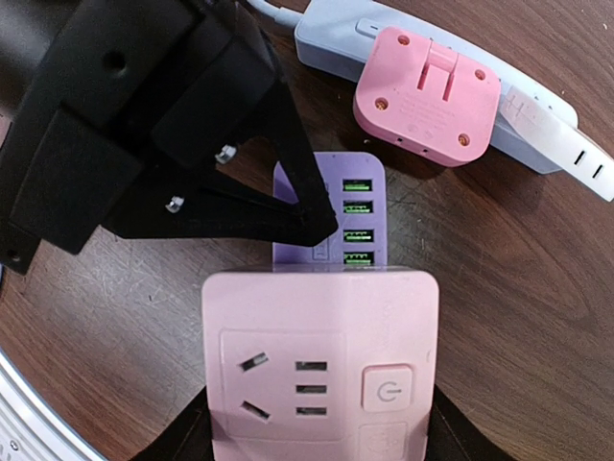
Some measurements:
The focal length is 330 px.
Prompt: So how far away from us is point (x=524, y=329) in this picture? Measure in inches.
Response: About 6.5 inches from the camera.

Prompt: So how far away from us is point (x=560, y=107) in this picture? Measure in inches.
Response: About 5.7 inches from the camera.

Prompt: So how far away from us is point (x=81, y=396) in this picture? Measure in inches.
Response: About 6.4 inches from the camera.

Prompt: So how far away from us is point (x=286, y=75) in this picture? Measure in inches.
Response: About 6.8 inches from the camera.

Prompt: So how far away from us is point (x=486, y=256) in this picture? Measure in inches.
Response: About 6.6 inches from the camera.

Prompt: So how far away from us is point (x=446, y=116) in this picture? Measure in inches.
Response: About 5.1 inches from the camera.

